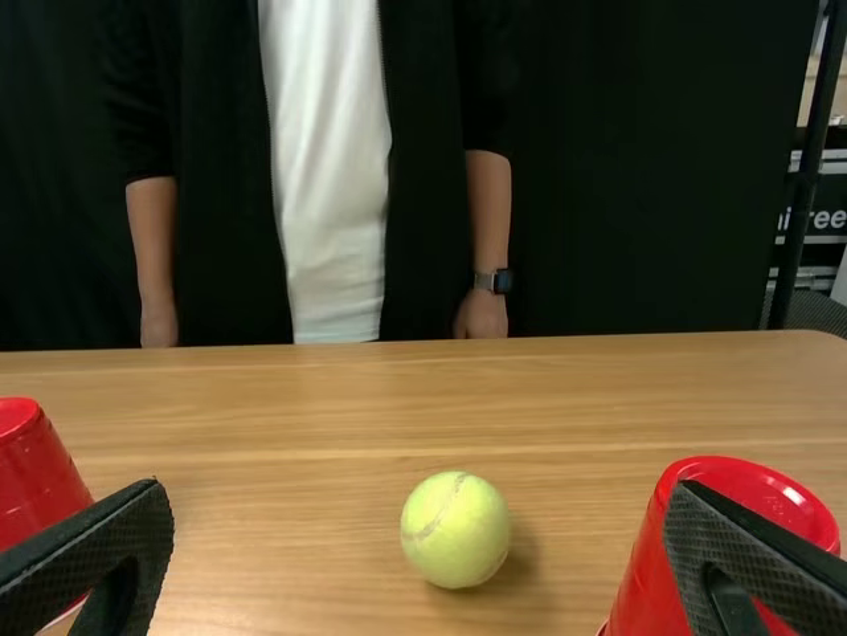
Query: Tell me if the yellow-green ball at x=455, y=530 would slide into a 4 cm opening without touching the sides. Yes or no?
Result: No.
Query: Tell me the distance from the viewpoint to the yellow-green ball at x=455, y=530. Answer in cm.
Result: About 27.9 cm from the camera.
